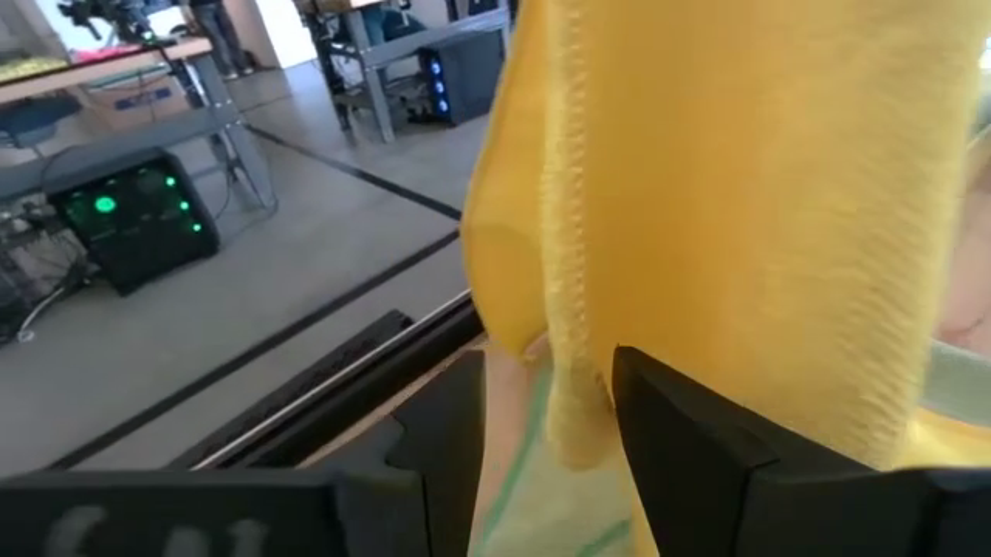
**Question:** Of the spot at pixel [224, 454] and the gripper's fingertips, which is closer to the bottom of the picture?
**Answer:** The spot at pixel [224, 454].

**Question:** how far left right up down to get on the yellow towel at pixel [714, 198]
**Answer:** 0.038 m to the right, then 0.035 m up.

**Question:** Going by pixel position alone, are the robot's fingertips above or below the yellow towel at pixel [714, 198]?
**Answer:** Below.

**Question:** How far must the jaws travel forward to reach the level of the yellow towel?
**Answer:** 0.015 m.

